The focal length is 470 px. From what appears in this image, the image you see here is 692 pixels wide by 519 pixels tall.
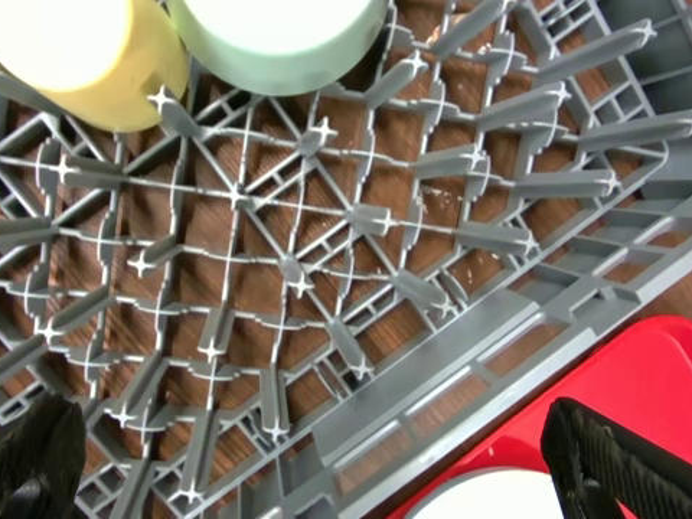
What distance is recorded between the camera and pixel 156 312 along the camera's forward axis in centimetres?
27.9

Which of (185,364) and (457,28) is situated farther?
(185,364)

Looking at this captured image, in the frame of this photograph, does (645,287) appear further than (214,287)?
No

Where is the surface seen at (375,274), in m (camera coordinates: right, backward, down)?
(0.018, -0.305, 0.010)

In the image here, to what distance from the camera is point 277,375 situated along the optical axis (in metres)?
0.29

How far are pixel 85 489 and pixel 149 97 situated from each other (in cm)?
26.9

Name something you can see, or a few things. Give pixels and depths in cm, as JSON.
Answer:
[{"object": "yellow cup", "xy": [68, 52], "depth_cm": 17.0}, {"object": "rack", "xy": [283, 274], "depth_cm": 27.7}]

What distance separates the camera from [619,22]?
310mm

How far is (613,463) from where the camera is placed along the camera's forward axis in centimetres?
7.6

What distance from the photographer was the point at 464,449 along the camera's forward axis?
350 millimetres

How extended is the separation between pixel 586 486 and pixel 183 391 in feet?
0.91

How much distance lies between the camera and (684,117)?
0.25 m

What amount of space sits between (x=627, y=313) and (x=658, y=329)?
15.5 centimetres

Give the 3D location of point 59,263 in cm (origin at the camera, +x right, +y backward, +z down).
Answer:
(-18.3, -28.5, 0.2)

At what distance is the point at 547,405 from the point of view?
14.20 inches

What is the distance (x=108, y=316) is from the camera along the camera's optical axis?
0.968 feet

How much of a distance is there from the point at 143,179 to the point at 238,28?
4.75 inches

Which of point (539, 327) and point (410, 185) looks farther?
point (410, 185)
